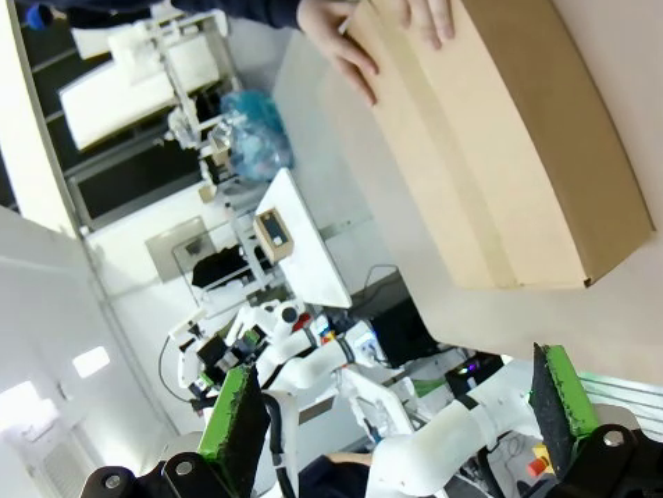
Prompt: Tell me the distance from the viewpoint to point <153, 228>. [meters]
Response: 5.2 m.

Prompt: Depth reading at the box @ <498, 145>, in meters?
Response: 0.4 m.

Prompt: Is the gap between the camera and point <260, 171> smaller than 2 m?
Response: No.

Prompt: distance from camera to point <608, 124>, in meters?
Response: 0.4 m.

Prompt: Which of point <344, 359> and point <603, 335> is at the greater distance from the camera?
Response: Point <344, 359>.

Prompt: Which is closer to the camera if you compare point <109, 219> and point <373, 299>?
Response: Point <373, 299>.

